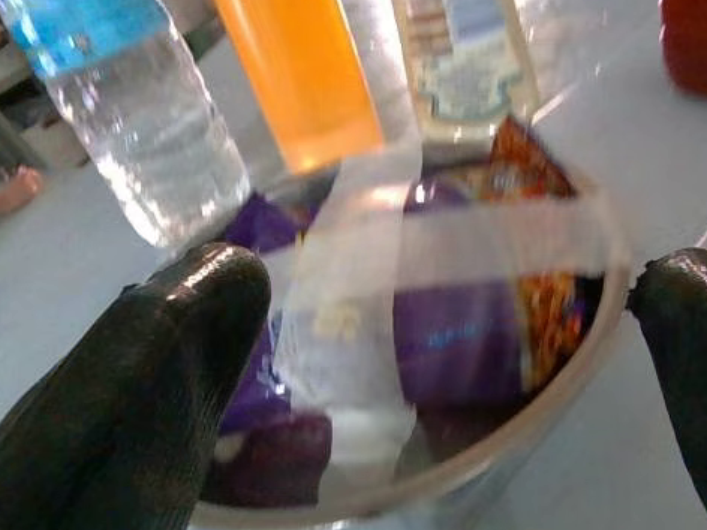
Which sits closer to the camera, point <490, 62> or point <535, 527>, in this frame? -> Looks like point <535, 527>.
Camera distance of point <457, 265>? (in metres) Roughly is fine. -> About 0.16 m from the camera.
Is point <511, 183> set back farther from the camera than point <557, 252>? Yes or no? -> yes
Distance of point <241, 340> from the lens? (in metres) Roughly is fine. -> Looks like 0.10 m.
Tell me the distance from the viewpoint to point <456, 231>. (in metres) Roughly is fine. -> Close to 0.17 m.
For the log: distance between point <457, 265> and point <241, 340>? (in metres) Roughly is fine. -> That's roughly 0.08 m.
If you measured straight from point <535, 527> to point <557, 252> with a ruler, what would you get? (in metres) Roughly is fine. -> About 0.07 m, straight-line.
